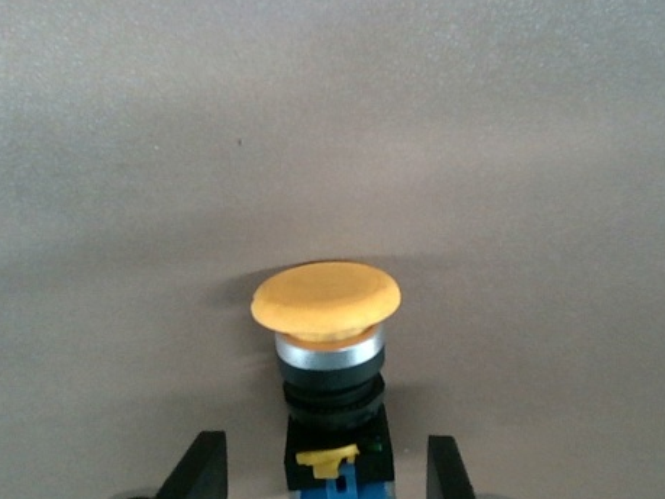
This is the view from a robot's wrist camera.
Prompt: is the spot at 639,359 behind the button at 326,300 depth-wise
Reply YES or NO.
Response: YES

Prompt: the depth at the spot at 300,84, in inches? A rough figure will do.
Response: 6 in

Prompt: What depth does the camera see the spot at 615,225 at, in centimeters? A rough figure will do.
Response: 16 cm

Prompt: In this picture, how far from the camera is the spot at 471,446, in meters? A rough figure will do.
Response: 0.18 m

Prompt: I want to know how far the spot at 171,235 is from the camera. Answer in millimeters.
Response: 159 mm

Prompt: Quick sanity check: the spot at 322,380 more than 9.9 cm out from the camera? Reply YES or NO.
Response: YES

